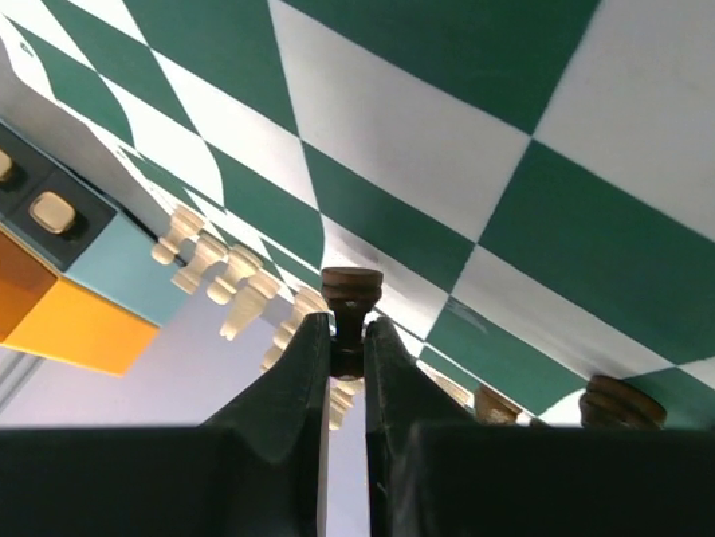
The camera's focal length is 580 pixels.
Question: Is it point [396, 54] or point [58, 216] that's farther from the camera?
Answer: Point [58, 216] is farther.

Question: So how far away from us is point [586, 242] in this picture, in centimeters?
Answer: 7.7 centimetres or so.

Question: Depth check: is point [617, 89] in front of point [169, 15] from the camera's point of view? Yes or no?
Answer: yes

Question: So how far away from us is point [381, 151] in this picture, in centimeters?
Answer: Approximately 9.2 centimetres.

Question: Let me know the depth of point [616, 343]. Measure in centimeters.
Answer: 10.0 centimetres, roughly.

